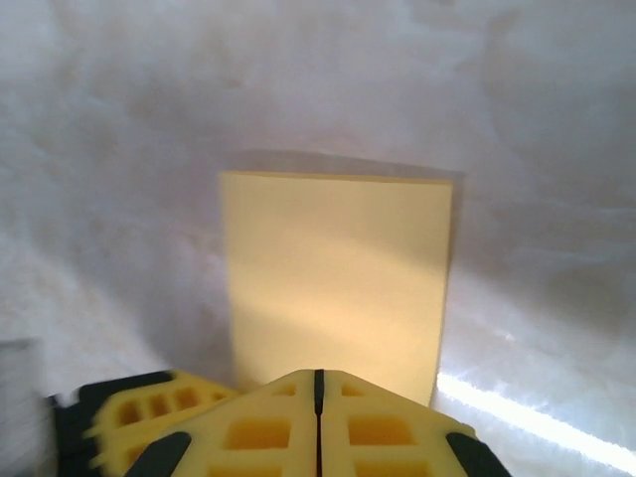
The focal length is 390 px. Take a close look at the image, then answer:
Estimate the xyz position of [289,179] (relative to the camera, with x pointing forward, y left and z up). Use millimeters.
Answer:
(153, 11, 25)

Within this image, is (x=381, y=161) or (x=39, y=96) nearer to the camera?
(x=381, y=161)

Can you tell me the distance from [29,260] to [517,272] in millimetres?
360

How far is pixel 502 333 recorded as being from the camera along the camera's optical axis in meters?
0.117

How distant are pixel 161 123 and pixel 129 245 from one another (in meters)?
0.077

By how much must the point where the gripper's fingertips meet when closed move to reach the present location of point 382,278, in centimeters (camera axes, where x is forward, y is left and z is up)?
(4.4, -2.2, 2.3)

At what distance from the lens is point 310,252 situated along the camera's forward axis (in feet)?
0.502

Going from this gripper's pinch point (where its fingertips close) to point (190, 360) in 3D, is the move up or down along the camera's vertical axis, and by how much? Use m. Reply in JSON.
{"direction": "down", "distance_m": 0.028}

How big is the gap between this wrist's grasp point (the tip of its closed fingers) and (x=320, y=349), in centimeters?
6.5

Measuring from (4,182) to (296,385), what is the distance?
36.0cm

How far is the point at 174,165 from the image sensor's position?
0.192m

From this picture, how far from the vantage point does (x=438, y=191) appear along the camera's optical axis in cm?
12.1

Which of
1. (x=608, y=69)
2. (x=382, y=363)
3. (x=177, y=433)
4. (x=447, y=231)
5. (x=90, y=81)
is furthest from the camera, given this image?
(x=90, y=81)

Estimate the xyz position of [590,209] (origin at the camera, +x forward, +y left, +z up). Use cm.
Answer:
(10.0, -7.0, 0.9)

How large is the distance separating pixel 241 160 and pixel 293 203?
3.2 centimetres

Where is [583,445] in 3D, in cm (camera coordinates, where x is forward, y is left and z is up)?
(10.9, -7.5, -5.7)

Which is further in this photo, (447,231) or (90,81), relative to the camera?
(90,81)

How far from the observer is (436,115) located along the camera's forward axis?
4.64 inches

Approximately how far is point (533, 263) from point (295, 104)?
0.318ft

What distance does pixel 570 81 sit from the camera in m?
0.098

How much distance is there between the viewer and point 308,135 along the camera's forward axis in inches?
5.71

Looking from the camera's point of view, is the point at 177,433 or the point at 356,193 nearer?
the point at 177,433

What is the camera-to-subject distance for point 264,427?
72 millimetres

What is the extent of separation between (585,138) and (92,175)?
25.0 cm

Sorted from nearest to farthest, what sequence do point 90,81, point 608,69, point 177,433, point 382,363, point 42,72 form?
point 177,433, point 608,69, point 382,363, point 90,81, point 42,72

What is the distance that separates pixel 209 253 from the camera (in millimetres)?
187

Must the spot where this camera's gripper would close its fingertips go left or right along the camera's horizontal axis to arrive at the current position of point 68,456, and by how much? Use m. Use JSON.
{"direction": "left", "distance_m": 0.089}
